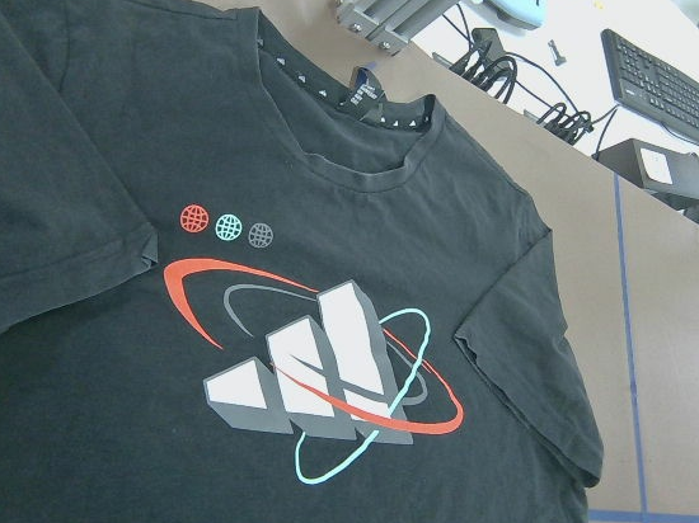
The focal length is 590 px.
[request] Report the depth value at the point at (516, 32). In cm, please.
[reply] ~88.5 centimetres
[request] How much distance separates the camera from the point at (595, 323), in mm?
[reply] ~627 millimetres
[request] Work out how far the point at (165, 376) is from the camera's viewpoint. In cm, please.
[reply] ~34.4 centimetres
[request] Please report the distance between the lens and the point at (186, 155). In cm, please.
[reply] ~38.5 centimetres
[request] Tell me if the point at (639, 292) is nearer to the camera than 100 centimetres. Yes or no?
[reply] Yes
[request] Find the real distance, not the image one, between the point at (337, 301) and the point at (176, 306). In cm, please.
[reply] ~11.9 centimetres
